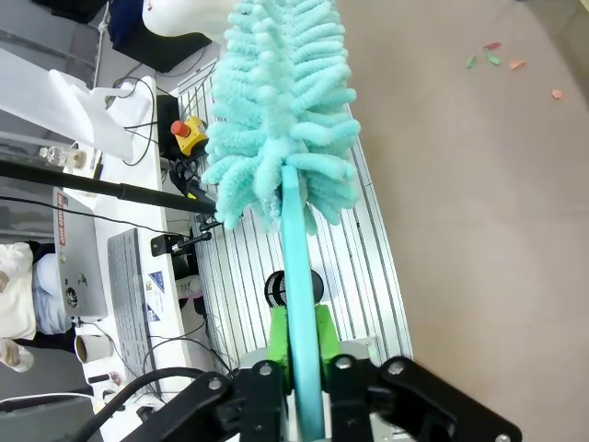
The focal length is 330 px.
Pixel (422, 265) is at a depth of 45.0 cm.
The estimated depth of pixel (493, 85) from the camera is 41.3 cm.
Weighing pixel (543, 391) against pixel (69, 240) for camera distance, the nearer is pixel (543, 391).
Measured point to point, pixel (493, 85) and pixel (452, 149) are 13.1 cm apart.
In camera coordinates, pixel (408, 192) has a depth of 46.9 cm.
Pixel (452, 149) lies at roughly 44.2 cm from the camera.
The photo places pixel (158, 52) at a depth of 181.8 cm.
